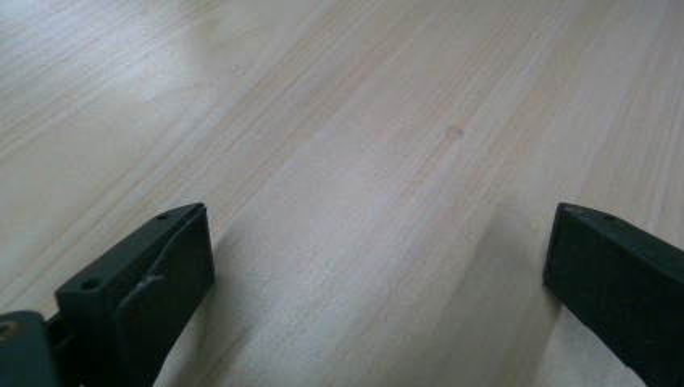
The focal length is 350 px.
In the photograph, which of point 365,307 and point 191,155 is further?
point 191,155

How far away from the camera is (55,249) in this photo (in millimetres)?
104

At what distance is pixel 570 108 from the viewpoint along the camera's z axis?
12.9cm

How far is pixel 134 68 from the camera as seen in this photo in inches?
5.40

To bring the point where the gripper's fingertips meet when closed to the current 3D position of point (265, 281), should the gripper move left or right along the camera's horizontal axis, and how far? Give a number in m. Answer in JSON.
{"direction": "left", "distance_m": 0.032}

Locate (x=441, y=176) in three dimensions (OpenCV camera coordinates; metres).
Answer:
(0.033, -0.006, 0.116)

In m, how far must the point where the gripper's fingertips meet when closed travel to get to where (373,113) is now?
0.039

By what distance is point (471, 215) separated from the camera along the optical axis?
0.360 feet

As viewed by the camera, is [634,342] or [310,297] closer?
[634,342]

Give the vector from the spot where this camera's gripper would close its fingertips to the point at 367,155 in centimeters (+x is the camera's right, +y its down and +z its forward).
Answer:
(-0.1, -2.0, 0.6)

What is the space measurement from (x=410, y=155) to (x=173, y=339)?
0.284 ft

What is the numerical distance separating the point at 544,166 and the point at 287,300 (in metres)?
0.094

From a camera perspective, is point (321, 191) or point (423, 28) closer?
point (321, 191)

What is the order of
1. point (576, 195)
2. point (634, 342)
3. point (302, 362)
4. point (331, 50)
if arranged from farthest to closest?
point (331, 50) → point (576, 195) → point (302, 362) → point (634, 342)

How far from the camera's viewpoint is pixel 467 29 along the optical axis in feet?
0.485

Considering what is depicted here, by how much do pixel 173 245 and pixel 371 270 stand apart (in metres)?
0.055

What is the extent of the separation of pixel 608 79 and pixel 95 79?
199 mm

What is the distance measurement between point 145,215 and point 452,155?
4.00 inches

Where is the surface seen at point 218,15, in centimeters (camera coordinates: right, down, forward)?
(-5.4, -7.7, 15.1)

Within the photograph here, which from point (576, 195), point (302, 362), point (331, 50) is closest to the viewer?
point (302, 362)

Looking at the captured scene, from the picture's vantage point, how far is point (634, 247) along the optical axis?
6.5 cm

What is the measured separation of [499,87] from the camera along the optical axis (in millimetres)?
133

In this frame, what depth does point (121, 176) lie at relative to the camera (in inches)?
4.55

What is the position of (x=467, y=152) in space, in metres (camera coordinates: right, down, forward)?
(0.043, -0.014, 0.120)

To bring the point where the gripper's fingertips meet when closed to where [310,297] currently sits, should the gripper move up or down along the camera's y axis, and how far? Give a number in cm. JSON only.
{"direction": "down", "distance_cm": 2.2}

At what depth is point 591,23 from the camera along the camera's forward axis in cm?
15.1

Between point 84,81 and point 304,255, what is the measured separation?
0.112 meters
